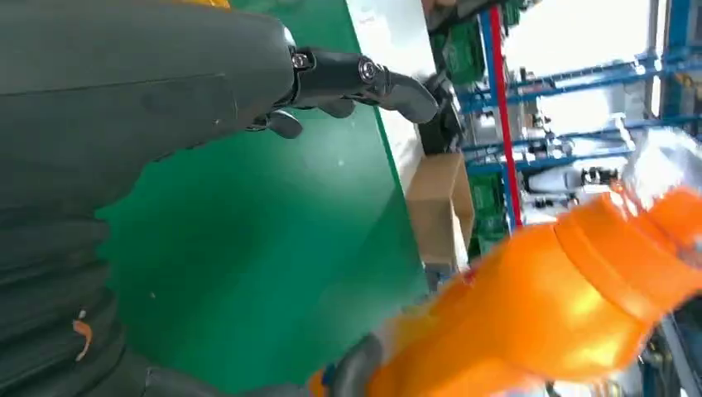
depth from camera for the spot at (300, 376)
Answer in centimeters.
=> 49
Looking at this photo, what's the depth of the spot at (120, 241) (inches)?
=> 11
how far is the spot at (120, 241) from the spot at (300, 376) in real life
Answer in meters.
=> 0.32
